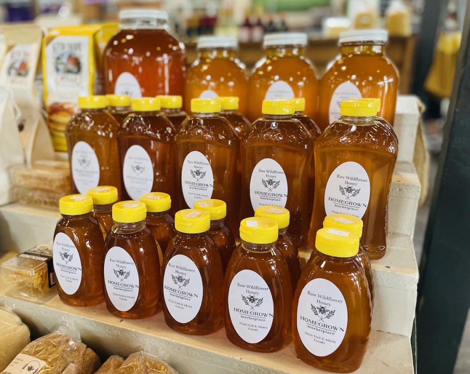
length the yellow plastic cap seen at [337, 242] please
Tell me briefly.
around 0.043 m
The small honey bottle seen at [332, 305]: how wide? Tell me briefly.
roughly 0.077 m
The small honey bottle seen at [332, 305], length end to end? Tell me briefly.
0.142 m or so.
